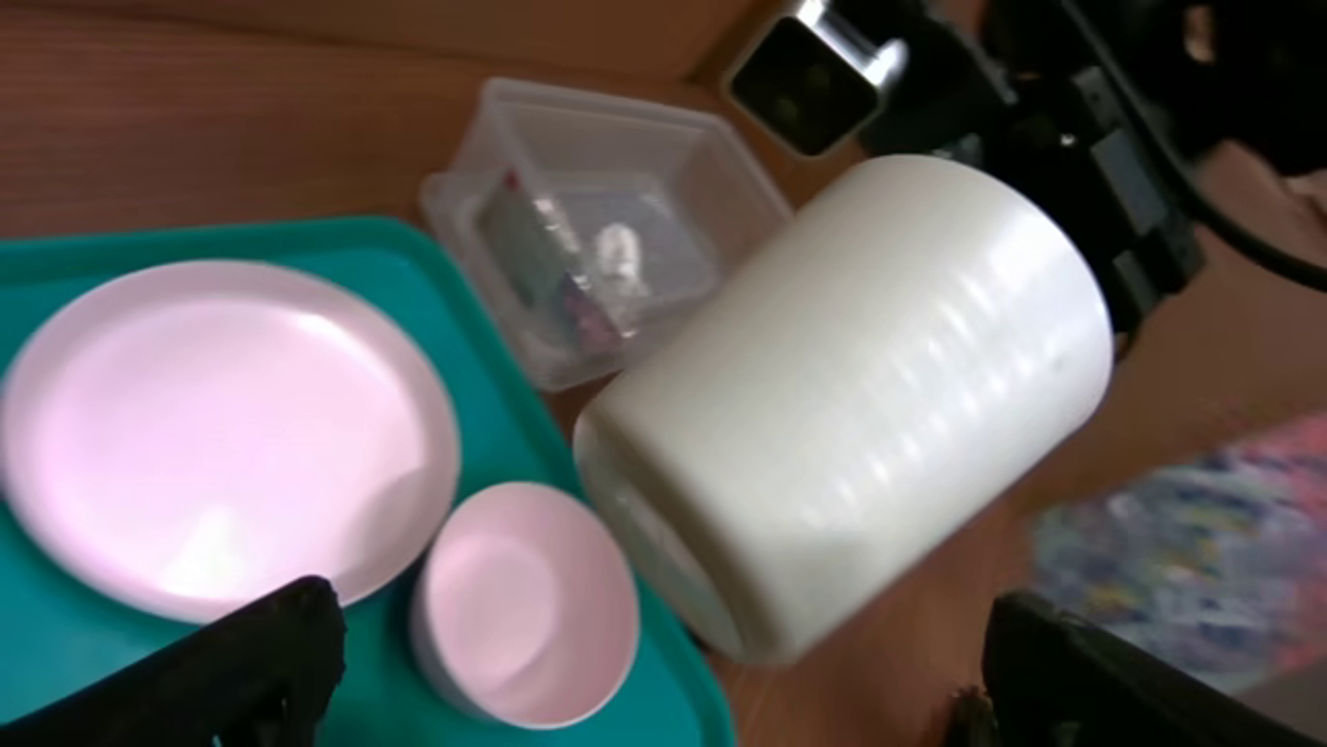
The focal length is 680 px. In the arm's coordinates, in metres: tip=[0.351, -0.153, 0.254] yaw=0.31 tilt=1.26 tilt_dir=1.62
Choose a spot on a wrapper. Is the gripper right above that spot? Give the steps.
Wrapper: at (542, 258)
Going straight down, the gripper lands: below the image
Offset right in the image ≈ 0.055 m
Offset up in the image ≈ 0.308 m
Image right, in the arm's axes = (cos(yaw), sin(yaw)) = (cos(0.31), sin(0.31)) = (0.952, 0.305)
Image up, in the arm's axes = (-sin(yaw), cos(yaw)) = (-0.305, 0.952)
Move = offset right × image right + offset up × image up = 0.055 × (0.952, 0.305) + 0.308 × (-0.305, 0.952) = (-0.042, 0.310) m
Goal = tip + move = (0.351, -0.153) + (-0.042, 0.310) = (0.309, 0.157) m
Distance to move = √((-0.042)² + 0.310²) = 0.313 m
Lined up (within 0.02 m)? 0.313 ≥ 0.02, so no
